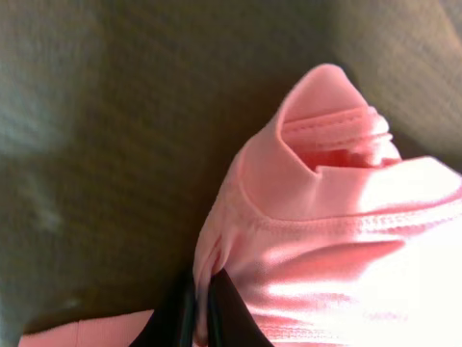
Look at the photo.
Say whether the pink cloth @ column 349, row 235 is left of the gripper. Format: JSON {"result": false}
